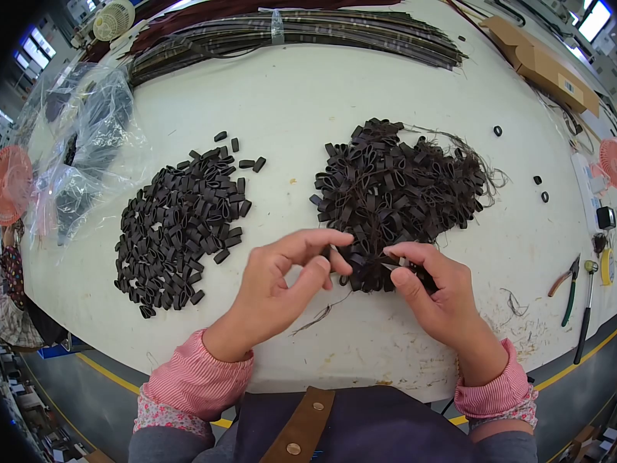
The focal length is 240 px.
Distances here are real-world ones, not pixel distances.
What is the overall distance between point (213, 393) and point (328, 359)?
14.6 centimetres

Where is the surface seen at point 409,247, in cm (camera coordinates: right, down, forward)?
(9.4, 1.5, 20.6)

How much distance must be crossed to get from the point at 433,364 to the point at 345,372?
0.398 feet

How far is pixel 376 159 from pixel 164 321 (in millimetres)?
378

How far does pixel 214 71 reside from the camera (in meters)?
0.40

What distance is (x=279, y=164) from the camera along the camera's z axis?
0.33 meters

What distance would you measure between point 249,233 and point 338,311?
151 mm

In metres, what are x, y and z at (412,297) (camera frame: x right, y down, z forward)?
(0.096, 0.061, 0.197)

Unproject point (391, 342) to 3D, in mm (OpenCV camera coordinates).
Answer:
(102, 139, 261)

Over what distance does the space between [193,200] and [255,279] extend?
7.82 inches

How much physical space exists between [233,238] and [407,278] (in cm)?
21.7

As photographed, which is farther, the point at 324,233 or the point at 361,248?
the point at 361,248

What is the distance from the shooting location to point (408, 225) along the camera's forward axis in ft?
0.89

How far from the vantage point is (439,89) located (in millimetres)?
345

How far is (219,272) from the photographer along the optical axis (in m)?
0.30

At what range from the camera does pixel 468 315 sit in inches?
6.89

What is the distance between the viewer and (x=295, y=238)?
19.6cm

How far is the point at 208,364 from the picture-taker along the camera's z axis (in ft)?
0.61

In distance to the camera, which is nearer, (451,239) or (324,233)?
(324,233)

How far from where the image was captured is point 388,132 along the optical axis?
30.8 cm
